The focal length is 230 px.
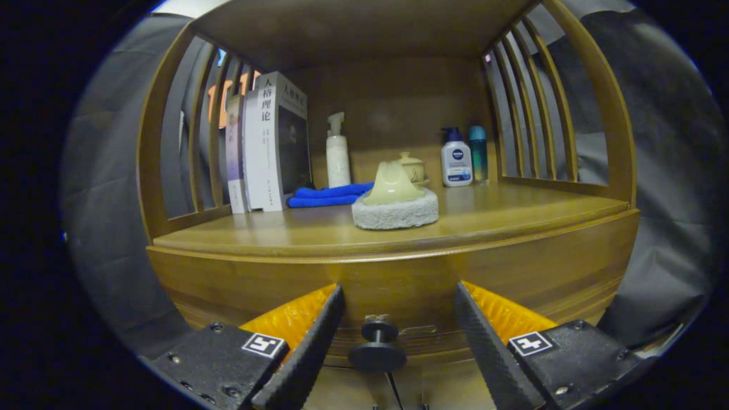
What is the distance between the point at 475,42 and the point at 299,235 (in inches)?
20.62

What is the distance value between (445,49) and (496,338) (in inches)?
22.42

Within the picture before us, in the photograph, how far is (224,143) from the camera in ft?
1.178

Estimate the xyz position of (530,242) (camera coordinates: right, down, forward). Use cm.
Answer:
(10.9, 2.9, 12.3)

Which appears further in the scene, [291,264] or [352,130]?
[352,130]

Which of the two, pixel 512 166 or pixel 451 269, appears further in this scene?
pixel 512 166

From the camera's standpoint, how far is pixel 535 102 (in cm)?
26.9

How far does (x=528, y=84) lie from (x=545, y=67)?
0.080 m

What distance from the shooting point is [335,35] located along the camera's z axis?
1.067 ft

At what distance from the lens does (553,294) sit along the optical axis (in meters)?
0.128

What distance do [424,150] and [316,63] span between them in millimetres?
349

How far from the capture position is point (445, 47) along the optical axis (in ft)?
1.217

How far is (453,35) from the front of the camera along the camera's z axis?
315 mm

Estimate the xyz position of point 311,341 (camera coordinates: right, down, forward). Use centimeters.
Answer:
(-2.7, 7.0, 8.6)

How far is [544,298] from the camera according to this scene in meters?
0.129

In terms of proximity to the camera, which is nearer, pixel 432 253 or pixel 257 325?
pixel 257 325

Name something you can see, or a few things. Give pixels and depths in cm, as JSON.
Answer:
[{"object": "bench", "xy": [282, 234], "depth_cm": 19.6}, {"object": "drawer knob", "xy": [377, 347], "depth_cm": 10.7}, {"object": "countertop", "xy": [509, 212], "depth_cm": 17.6}, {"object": "sponge", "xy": [395, 207], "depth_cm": 17.0}]

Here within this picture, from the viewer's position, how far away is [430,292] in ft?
0.450
